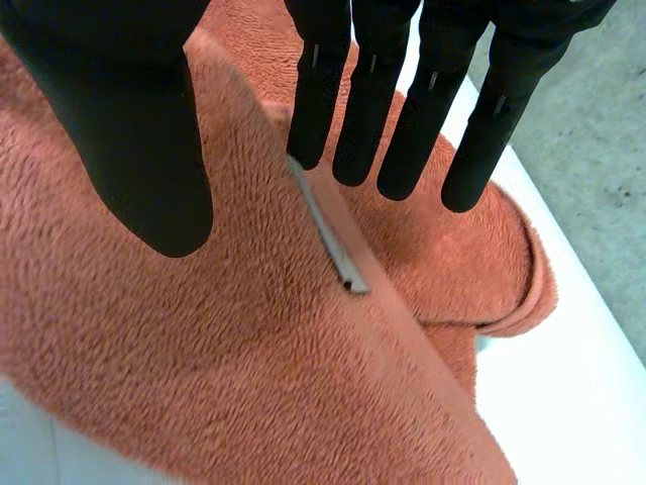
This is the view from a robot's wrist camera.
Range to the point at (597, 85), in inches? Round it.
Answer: ~18 inches
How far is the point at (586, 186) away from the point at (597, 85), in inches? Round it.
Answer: ~5 inches
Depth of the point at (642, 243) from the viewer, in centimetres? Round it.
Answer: ~44 centimetres
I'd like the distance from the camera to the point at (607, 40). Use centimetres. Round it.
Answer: ~46 centimetres
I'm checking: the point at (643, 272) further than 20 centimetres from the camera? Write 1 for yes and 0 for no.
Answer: 1
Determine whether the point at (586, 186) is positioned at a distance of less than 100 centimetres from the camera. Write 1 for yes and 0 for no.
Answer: 1
